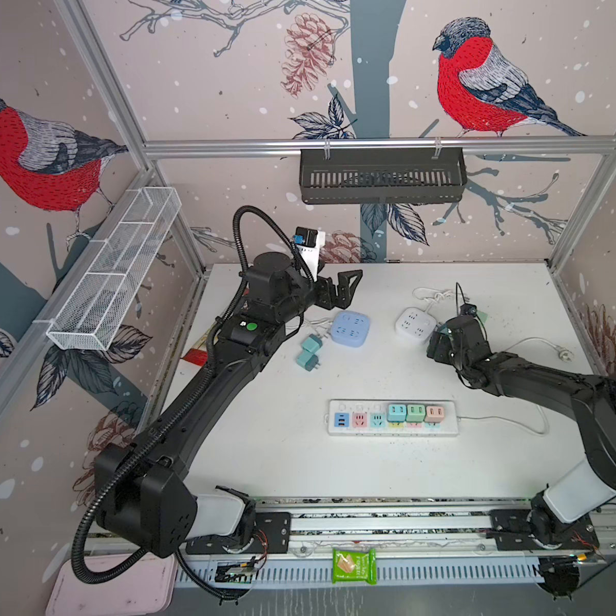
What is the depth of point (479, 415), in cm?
90.1
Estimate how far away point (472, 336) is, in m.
0.731
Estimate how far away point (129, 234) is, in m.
0.871
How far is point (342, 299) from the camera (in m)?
0.675
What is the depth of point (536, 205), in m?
1.104
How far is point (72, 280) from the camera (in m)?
0.713
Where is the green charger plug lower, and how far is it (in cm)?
(415, 412), 83.4 cm
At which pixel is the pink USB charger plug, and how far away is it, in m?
(435, 414), 0.833 m
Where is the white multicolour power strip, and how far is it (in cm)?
(370, 418), 87.5 cm
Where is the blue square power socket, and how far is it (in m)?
(351, 328), 1.042 m
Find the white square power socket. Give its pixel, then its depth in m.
(419, 324), 1.044 m
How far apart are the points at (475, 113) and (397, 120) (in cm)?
19.2
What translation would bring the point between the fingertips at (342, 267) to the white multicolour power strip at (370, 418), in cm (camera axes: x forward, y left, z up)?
12.1, -6.0, -34.3
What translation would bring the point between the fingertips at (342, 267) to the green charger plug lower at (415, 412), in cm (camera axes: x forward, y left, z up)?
8.0, -16.0, -31.8
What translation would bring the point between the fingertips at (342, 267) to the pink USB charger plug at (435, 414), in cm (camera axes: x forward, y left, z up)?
7.9, -20.3, -32.2
